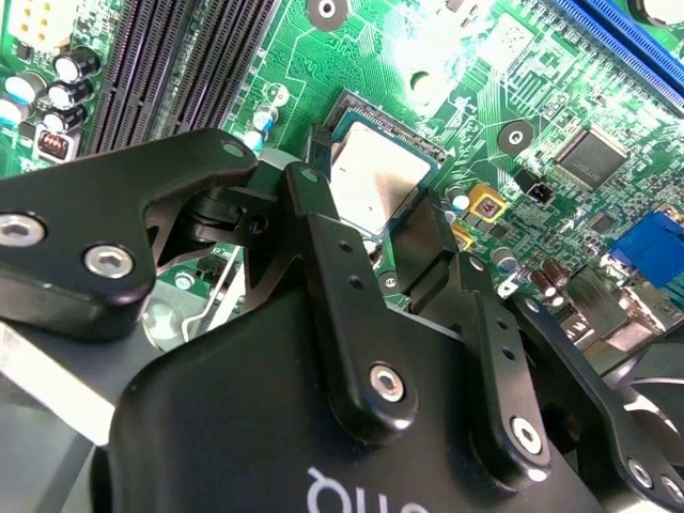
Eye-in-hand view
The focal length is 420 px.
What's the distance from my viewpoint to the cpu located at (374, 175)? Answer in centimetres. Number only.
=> 14.7
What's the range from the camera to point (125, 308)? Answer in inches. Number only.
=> 2.5
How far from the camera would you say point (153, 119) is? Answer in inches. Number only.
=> 5.4
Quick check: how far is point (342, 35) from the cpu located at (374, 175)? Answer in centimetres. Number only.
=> 4.5
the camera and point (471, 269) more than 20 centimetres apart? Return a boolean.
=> False
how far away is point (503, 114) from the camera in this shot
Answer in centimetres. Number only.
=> 14.0
